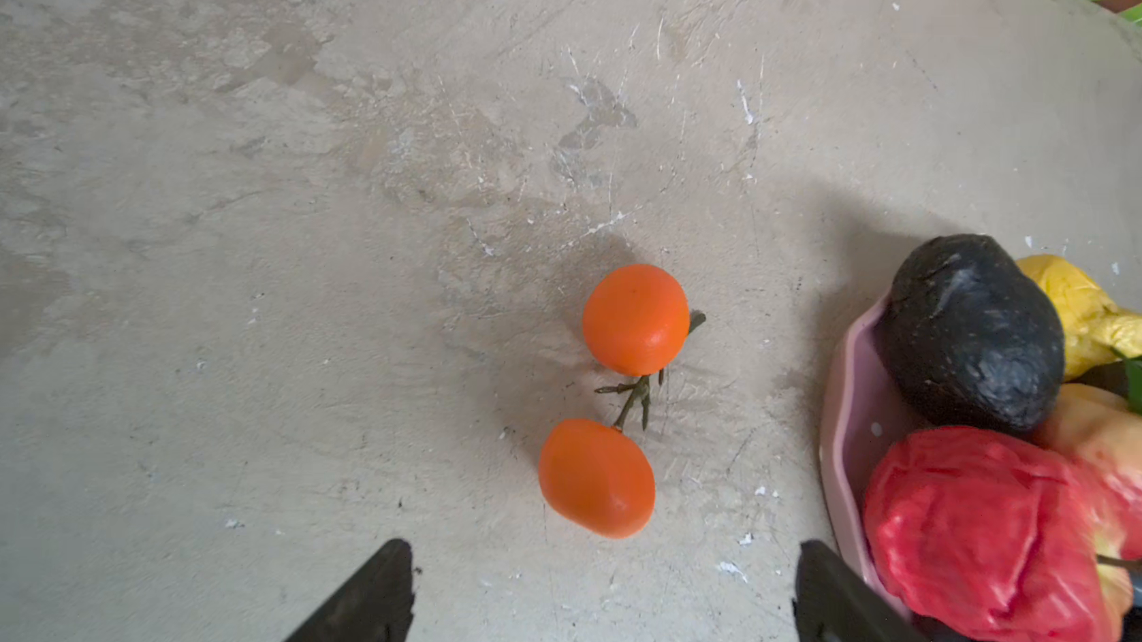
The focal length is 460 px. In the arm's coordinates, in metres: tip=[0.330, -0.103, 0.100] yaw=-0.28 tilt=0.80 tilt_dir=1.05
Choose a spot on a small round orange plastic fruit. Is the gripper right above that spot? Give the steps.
Small round orange plastic fruit: pixel (596, 472)
Where the gripper would land: (543, 523)
Gap right in the image ≈ 0.012 m
Gap up in the image ≈ 0.018 m
Image right, in the arm's axes = (cos(yaw), sin(yaw)) = (cos(-0.28), sin(-0.28)) = (0.961, -0.276)
Image up, in the arm's axes = (-sin(yaw), cos(yaw)) = (0.276, 0.961)
Move = gap right × image right + gap up × image up = 0.012 × (0.961, -0.276) + 0.018 × (0.276, 0.961) = (0.017, 0.014) m
Goal = tip + move = (0.330, -0.103) + (0.017, 0.014) = (0.347, -0.089) m
Distance to move = √(0.017² + 0.014²) = 0.022 m
Lined up (within 0.02 m)? 0.022 ≥ 0.02, so no
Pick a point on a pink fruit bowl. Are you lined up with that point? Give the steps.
Pink fruit bowl: pixel (868, 418)
Where the gripper would land: (543, 523)
Gap right in the image ≈ 0.146 m
Gap up in the image ≈ 0.038 m
Image right, in the arm's axes = (cos(yaw), sin(yaw)) = (cos(-0.28), sin(-0.28)) = (0.961, -0.276)
Image up, in the arm's axes = (-sin(yaw), cos(yaw)) = (0.276, 0.961)
Move = gap right × image right + gap up × image up = 0.146 × (0.961, -0.276) + 0.038 × (0.276, 0.961) = (0.151, -0.004) m
Goal = tip + move = (0.330, -0.103) + (0.151, -0.004) = (0.481, -0.107) m
Distance to move = √(0.151² + (-0.004)²) = 0.151 m
Lined up (within 0.02 m)? 0.151 ≥ 0.02, so no
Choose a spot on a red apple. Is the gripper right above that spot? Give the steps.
Red apple: pixel (991, 523)
Where the gripper would land: (543, 523)
Gap right in the image ≈ 0.131 m
Gap up in the image ≈ 0.002 m
Image right, in the arm's axes = (cos(yaw), sin(yaw)) = (cos(-0.28), sin(-0.28)) = (0.961, -0.276)
Image up, in the arm's axes = (-sin(yaw), cos(yaw)) = (0.276, 0.961)
Move = gap right × image right + gap up × image up = 0.131 × (0.961, -0.276) + 0.002 × (0.276, 0.961) = (0.126, -0.034) m
Goal = tip + move = (0.330, -0.103) + (0.126, -0.034) = (0.456, -0.137) m
Distance to move = √(0.126² + (-0.034)²) = 0.131 m
Lined up (within 0.02 m)? 0.131 ≥ 0.02, so no
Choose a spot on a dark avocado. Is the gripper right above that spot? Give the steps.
Dark avocado: pixel (972, 341)
Where the gripper would land: (543, 523)
Gap right in the image ≈ 0.154 m
Gap up in the image ≈ 0.061 m
Image right, in the arm's axes = (cos(yaw), sin(yaw)) = (cos(-0.28), sin(-0.28)) = (0.961, -0.276)
Image up, in the arm's axes = (-sin(yaw), cos(yaw)) = (0.276, 0.961)
Move = gap right × image right + gap up × image up = 0.154 × (0.961, -0.276) + 0.061 × (0.276, 0.961) = (0.165, 0.016) m
Goal = tip + move = (0.330, -0.103) + (0.165, 0.016) = (0.495, -0.087) m
Distance to move = √(0.165² + 0.016²) = 0.166 m
Lined up (within 0.02 m)? 0.166 ≥ 0.02, so no
